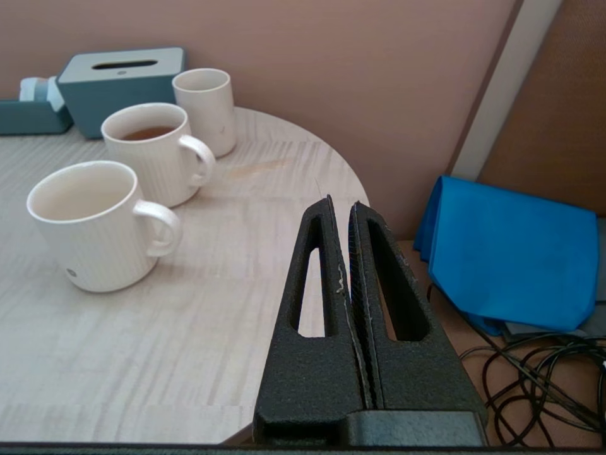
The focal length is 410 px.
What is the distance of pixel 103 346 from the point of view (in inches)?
14.17

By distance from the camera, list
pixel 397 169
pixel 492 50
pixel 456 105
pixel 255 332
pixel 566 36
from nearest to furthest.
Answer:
pixel 255 332 → pixel 566 36 → pixel 492 50 → pixel 456 105 → pixel 397 169

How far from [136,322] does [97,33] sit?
52.2cm

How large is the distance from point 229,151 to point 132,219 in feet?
0.843

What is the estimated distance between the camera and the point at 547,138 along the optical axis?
69.2 centimetres

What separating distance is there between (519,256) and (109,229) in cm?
65.5

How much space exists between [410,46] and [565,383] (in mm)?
611

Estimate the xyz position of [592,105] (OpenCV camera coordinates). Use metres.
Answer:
(0.476, -0.200, 0.645)

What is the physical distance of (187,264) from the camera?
17.02 inches

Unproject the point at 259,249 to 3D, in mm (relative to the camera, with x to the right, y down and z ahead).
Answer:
(-47, 25, 444)

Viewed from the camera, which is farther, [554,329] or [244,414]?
[554,329]

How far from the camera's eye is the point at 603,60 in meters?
0.597

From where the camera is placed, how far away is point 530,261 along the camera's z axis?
0.702 m

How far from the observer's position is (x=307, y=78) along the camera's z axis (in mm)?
713

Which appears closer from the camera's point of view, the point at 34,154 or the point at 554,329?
the point at 34,154

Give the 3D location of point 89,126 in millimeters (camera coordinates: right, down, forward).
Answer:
(-321, -152, 612)

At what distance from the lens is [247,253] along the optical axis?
440mm

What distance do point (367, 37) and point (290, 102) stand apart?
17.5 cm

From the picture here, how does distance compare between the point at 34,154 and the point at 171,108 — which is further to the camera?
the point at 34,154

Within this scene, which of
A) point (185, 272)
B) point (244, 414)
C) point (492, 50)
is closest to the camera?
point (244, 414)

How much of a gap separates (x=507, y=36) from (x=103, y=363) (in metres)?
0.716

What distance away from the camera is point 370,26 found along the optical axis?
64.9cm

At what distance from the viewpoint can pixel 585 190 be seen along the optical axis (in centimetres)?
76.1
